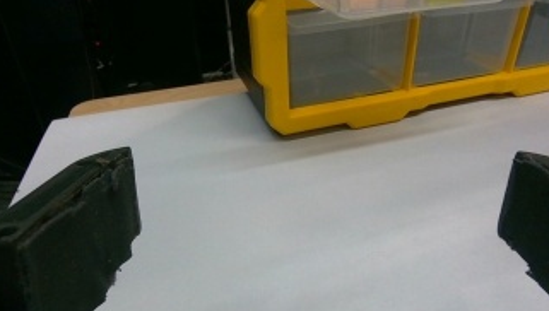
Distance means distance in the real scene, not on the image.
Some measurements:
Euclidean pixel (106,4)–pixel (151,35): 23.8 centimeters.
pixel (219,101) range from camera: 40.6 centimeters.
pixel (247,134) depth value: 34.2 centimeters.
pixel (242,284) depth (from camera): 20.2 centimeters.
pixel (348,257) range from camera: 21.3 centimeters.
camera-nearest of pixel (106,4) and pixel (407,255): Pixel (407,255).
